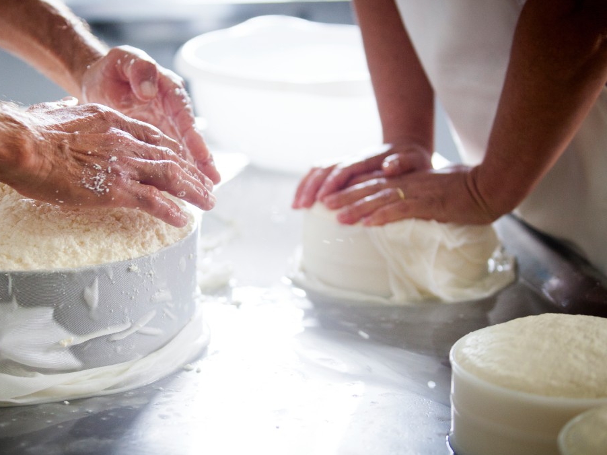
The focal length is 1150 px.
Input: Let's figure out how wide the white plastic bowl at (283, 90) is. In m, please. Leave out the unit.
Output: 0.34
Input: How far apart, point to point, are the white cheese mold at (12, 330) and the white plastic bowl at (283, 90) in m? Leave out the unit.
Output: 0.73
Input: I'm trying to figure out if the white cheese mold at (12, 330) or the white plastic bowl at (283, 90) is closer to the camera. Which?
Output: white cheese mold
